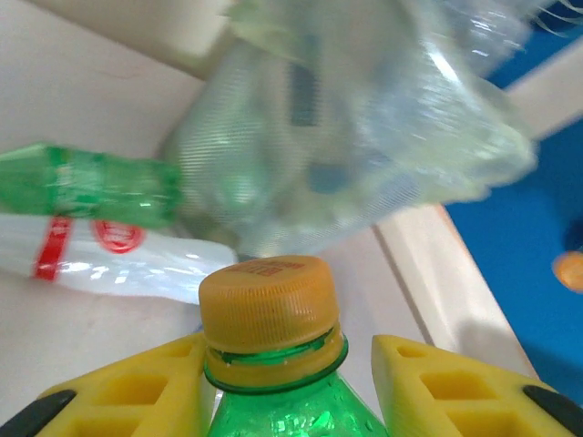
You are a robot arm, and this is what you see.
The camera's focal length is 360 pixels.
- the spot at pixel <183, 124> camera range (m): 0.35
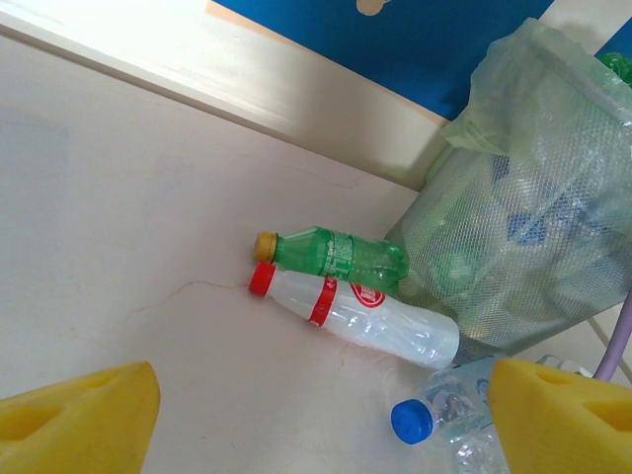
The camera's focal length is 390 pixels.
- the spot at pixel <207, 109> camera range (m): 0.57
